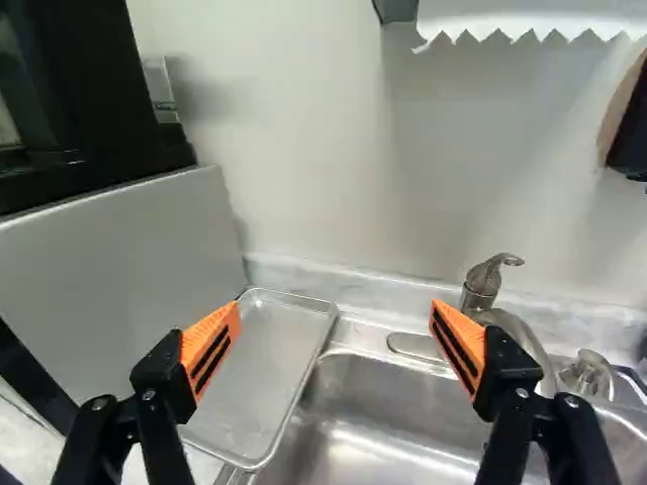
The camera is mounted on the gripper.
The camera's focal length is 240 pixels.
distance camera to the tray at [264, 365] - 0.445 m
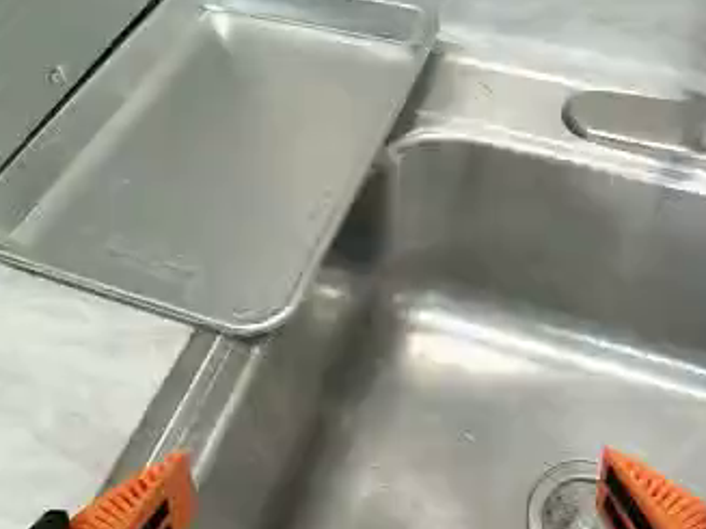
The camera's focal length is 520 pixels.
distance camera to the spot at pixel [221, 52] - 0.493 m
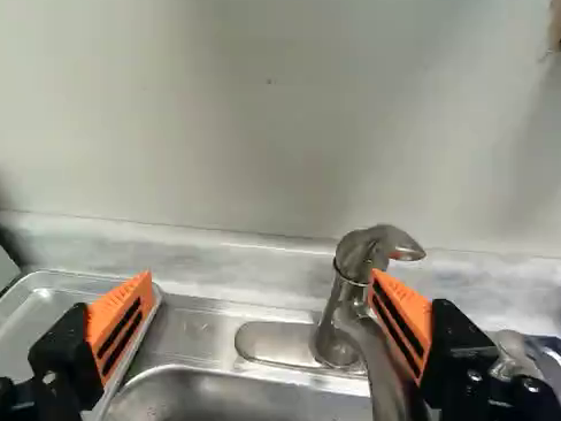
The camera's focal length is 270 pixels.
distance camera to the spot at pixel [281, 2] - 0.240 m
